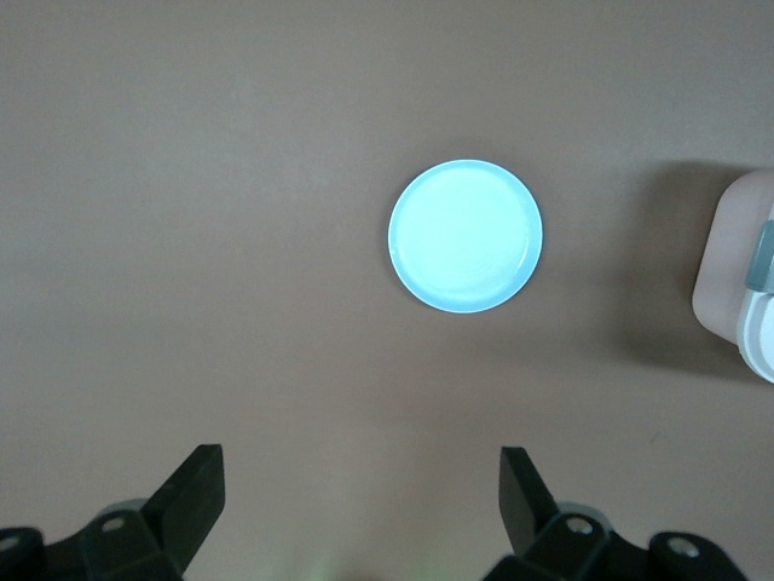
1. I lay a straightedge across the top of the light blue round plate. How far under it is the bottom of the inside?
1.0 centimetres
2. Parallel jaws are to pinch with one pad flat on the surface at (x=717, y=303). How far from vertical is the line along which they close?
82°
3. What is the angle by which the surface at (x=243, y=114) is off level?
0°
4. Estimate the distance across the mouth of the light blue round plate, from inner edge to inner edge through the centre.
17.2 centimetres
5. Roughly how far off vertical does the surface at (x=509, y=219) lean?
86°
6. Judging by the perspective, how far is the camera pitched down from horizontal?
79°
